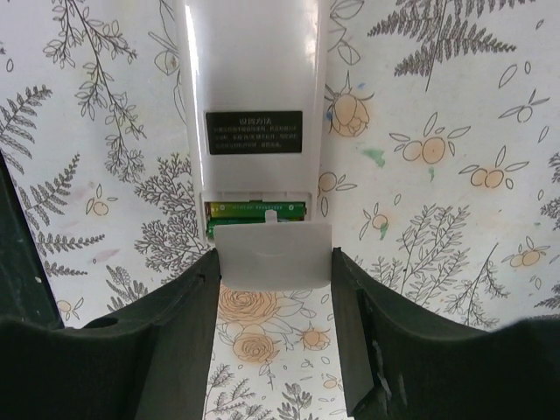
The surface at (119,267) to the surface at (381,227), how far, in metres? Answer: 0.141 metres.
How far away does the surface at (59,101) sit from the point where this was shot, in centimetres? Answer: 14.3 centimetres.
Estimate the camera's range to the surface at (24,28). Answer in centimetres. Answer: 12.9 centimetres.
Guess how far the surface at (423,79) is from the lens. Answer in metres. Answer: 0.143 metres.
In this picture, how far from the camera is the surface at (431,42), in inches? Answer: 5.4 inches.
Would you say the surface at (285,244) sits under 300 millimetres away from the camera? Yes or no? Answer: Yes.
